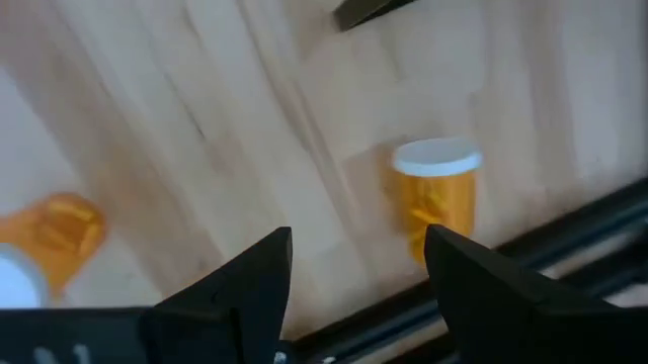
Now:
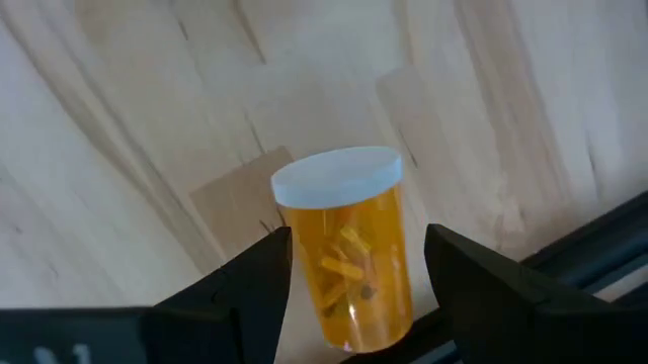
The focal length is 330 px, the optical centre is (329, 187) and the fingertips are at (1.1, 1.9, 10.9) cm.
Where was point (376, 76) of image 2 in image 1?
[466, 92]
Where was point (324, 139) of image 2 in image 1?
[429, 130]
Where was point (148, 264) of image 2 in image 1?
[306, 203]
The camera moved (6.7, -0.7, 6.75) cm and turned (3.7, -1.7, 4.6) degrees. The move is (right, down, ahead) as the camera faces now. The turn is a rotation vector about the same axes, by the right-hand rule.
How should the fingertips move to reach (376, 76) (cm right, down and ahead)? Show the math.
In image 1: (466, 92)
Lens distortion: small
Corrected for the turn = (466, 92) rotated by (-3.7, 1.7, -4.6) degrees = (468, 103)
Parallax in x = 468 - 376 = 92 px
Pixels from centre = 468 - 329 = 139 px
Depth = (focal length · move right - pixels from centre · move ahead) / parallax = (330 · 6.7 - 139 · 6.75) / 92 = (2211 - 938.25) / 92 = 1272.75 / 92 = 13.8 cm
Right of the camera = (x - centre x) · depth / focal length = (376 - 329) · 13.8 / 330 = 2.0 cm
Down from the camera = (y - centre y) · depth / focal length = (76 - 187) · 13.8 / 330 = -4.6 cm
Offset = (right, down, depth) - fingertips = (2.0, -4.6, 13.8) - (1.1, 1.9, 10.9) = (0.9, -6.5, 2.9) cm
Would the fingertips close on that exact spot? no
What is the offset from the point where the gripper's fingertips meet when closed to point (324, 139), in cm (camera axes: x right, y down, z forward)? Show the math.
In image 1: (429, 130)
Lens distortion: small
Corrected for the turn = (429, 130) rotated by (-3.7, 1.7, -4.6) degrees = (435, 143)
Parallax in x = 435 - 324 = 111 px
Pixels from centre = 435 - 329 = 106 px
Depth = (focal length · move right - pixels from centre · move ahead) / parallax = (330 · 6.7 - 106 · 6.75) / 111 = (2211 - 715.5) / 111 = 1495.5 / 111 = 13.5 cm
Right of the camera = (x - centre x) · depth / focal length = (324 - 329) · 13.5 / 330 = -0.2 cm
Down from the camera = (y - centre y) · depth / focal length = (139 - 187) · 13.5 / 330 = -2.0 cm
Offset = (right, down, depth) - fingertips = (-0.2, -2.0, 13.5) - (1.1, 1.9, 10.9) = (-1.3, -3.9, 2.6) cm
Would the fingertips close on that exact spot? no
